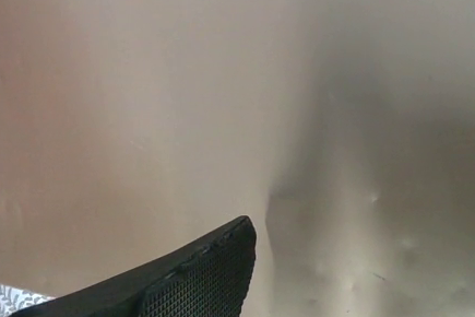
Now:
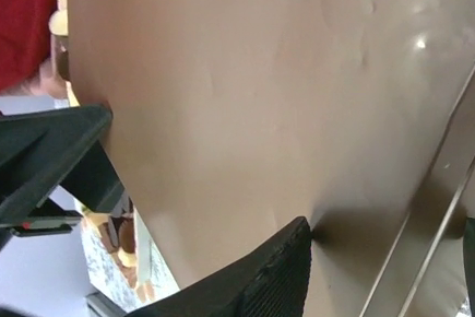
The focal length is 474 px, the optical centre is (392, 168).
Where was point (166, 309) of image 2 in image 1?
on the gripper
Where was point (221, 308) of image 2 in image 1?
on the gripper
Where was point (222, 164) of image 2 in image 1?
hidden
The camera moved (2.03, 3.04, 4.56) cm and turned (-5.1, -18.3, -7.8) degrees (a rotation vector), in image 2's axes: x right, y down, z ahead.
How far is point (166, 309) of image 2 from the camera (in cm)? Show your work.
In image 1: it moves with the camera, so can't triangulate
Depth: about 7.5 cm
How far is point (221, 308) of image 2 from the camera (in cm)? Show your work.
In image 1: it moves with the camera, so can't triangulate
Depth: about 7.5 cm
